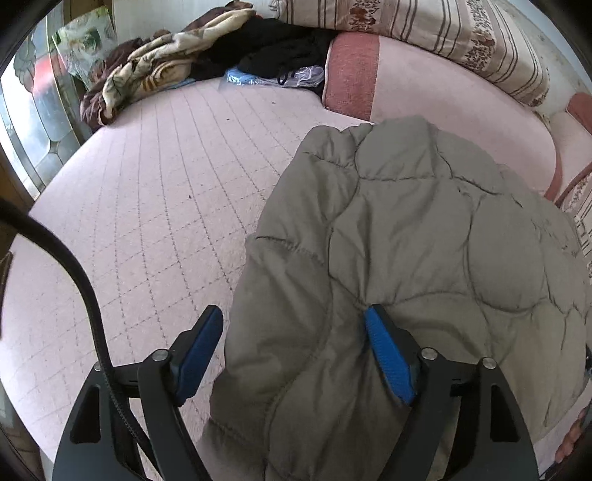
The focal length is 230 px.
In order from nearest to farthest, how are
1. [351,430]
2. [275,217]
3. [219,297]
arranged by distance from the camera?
[351,430] → [275,217] → [219,297]

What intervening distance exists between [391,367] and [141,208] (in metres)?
0.282

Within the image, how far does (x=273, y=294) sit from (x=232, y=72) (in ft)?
1.822

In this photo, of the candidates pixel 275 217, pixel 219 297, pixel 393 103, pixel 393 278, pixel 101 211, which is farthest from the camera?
pixel 393 103

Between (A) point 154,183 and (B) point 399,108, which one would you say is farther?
(B) point 399,108

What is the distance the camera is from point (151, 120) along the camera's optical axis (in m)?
0.341

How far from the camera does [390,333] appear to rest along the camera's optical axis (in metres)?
0.083

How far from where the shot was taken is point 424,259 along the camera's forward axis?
0.370ft

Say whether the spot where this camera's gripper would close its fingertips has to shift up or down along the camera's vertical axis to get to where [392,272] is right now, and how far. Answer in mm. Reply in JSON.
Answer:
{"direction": "up", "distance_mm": 20}

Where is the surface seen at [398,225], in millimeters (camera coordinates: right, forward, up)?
(63, 129, 12)

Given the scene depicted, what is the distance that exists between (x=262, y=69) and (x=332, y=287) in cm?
52.7

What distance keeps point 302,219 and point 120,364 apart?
193 millimetres

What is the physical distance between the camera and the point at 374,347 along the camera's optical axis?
93 millimetres

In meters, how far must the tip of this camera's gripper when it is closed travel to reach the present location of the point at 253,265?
0.034

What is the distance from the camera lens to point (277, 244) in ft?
0.413

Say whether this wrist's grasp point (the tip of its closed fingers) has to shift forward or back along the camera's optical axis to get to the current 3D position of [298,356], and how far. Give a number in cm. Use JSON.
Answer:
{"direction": "back", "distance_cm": 3.5}

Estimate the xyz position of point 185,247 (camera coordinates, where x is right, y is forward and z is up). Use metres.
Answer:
(-0.106, 0.202, -0.002)

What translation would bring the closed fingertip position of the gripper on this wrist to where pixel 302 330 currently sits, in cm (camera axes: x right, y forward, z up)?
(0.4, -2.9, -0.5)

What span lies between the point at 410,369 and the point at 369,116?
49.6 cm

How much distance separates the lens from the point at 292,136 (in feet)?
1.066

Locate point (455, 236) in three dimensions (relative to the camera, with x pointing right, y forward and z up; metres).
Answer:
(0.096, 0.112, 0.005)

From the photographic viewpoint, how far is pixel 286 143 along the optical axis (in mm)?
312

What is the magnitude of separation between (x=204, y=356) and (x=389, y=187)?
150mm

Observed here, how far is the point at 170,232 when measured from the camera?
21.0 cm

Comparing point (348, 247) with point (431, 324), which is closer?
point (431, 324)

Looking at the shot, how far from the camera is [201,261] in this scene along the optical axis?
19.7 centimetres

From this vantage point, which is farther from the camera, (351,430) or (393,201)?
(393,201)
